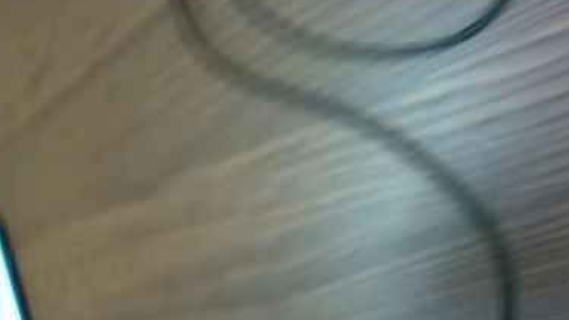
camera depth of the surface at (543, 132) (meters): 0.257
camera depth of the surface at (19, 199) (meters): 0.365
camera depth of the surface at (559, 201) (meters): 0.256
